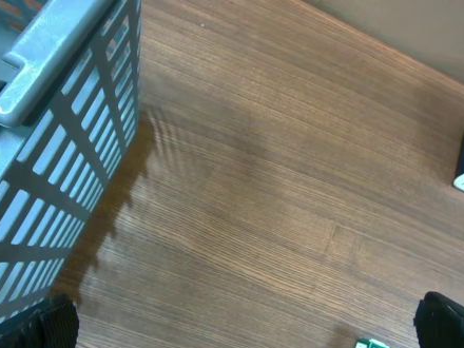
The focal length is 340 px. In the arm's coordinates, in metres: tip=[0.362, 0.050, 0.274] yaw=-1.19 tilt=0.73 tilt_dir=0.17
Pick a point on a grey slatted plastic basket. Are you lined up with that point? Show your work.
Grey slatted plastic basket: at (26, 64)
Going straight down, the gripper lands at: (197, 286)
Offset right in the picture ≈ -0.075 m
Offset up in the picture ≈ 0.082 m
Picture right, in the arm's axes = (cos(yaw), sin(yaw)) = (cos(-1.19), sin(-1.19)) = (0.372, -0.928)
Picture up, in the arm's axes = (-sin(yaw), cos(yaw)) = (0.928, 0.372)
Move = offset right × picture right + offset up × picture up = -0.075 × (0.372, -0.928) + 0.082 × (0.928, 0.372) = (0.048, 0.100) m
Target = tip + move = (0.362, 0.050) + (0.048, 0.100) = (0.410, 0.150) m
Distance to move = √(0.048² + 0.100²) = 0.111 m
Lined up (within 0.02 m)? 0.111 ≥ 0.02, so no
